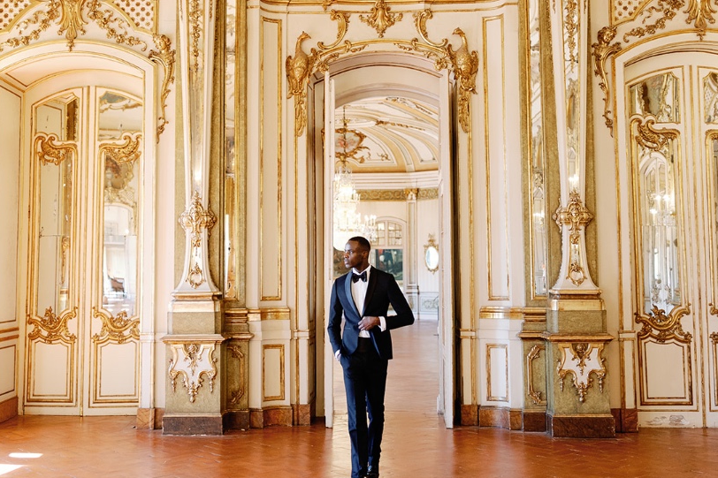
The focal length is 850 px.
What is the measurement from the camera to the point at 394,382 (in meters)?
10.5

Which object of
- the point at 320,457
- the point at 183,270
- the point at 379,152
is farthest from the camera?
the point at 379,152

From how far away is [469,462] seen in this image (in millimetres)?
6058

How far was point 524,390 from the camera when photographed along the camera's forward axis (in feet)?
24.0

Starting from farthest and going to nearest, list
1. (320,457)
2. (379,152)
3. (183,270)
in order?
1. (379,152)
2. (183,270)
3. (320,457)

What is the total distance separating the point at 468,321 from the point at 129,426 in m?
3.13

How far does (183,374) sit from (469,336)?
2504mm

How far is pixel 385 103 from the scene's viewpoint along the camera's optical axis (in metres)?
17.5

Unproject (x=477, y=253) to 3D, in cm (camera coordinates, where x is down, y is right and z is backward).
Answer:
(12, 105, -761)

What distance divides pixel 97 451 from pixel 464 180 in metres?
3.82

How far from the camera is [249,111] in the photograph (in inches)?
300

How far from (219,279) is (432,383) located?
3.79 metres

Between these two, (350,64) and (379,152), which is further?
(379,152)

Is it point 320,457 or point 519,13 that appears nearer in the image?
point 320,457

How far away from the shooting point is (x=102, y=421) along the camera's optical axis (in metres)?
7.72

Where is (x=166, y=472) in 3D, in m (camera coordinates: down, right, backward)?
(1.56, -1.29, -5.76)

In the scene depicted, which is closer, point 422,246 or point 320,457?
point 320,457

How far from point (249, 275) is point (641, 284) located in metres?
3.44

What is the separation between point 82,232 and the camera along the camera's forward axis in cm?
817

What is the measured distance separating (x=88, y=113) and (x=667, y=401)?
5956mm

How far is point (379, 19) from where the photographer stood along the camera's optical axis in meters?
7.74

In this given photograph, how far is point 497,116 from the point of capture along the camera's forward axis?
25.0 ft

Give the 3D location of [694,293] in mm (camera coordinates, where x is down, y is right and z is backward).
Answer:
(482, 2966, -7581)
